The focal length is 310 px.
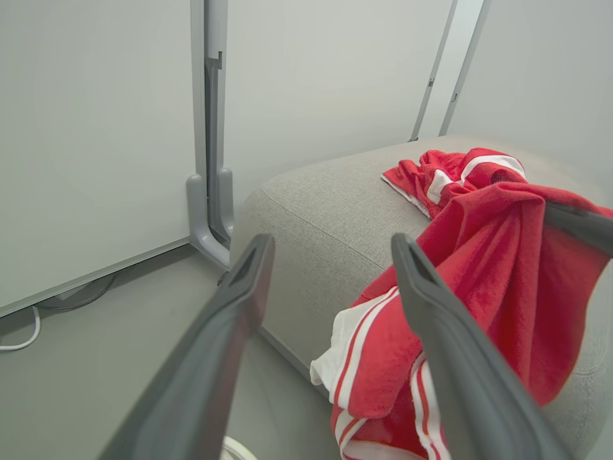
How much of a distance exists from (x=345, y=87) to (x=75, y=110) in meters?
0.69

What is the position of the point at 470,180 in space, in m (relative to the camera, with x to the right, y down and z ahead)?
(0.221, -0.067, 0.395)

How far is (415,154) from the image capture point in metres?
0.68

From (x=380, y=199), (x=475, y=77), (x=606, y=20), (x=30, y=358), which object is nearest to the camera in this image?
(x=380, y=199)

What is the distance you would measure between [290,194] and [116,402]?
1.450 ft

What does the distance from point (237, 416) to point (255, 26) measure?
0.75m

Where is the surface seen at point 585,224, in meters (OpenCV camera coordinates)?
(0.142, -0.002, 0.141)

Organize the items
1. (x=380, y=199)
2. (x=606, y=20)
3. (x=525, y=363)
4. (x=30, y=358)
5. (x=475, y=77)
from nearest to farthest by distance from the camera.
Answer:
(x=525, y=363) → (x=380, y=199) → (x=30, y=358) → (x=606, y=20) → (x=475, y=77)

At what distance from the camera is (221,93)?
2.233 feet

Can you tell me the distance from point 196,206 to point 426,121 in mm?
1087

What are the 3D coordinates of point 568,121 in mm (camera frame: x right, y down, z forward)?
(893, -371, 941)

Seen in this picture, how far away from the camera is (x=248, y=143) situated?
79.9 cm

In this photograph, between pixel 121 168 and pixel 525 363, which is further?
pixel 121 168

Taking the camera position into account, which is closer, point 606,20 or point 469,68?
point 606,20

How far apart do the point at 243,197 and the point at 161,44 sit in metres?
0.41

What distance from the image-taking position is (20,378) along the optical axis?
1.813 feet

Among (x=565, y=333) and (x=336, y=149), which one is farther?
(x=336, y=149)

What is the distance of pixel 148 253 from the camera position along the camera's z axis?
74.2 centimetres

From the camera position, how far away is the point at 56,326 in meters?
0.64

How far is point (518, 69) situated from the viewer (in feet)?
3.34

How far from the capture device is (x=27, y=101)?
471 millimetres

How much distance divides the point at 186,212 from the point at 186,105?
246mm

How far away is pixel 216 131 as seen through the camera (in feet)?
2.36
